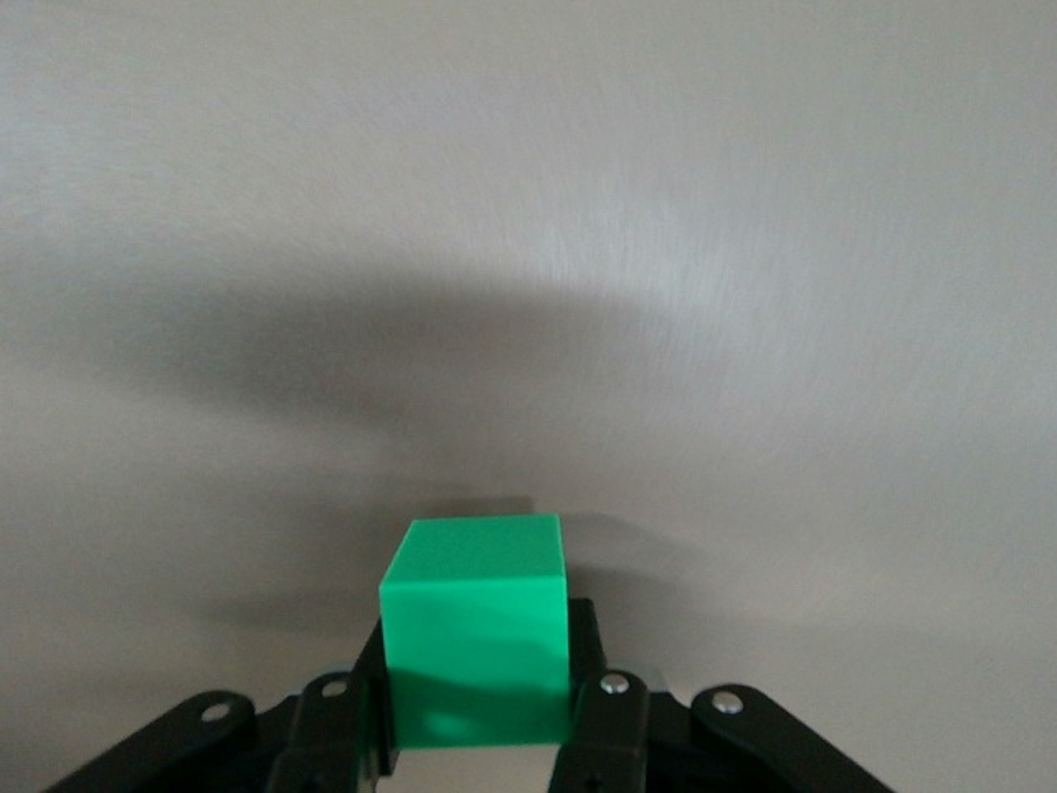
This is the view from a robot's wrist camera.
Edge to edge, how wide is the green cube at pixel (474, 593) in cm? 3.4
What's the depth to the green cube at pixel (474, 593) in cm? 11.7
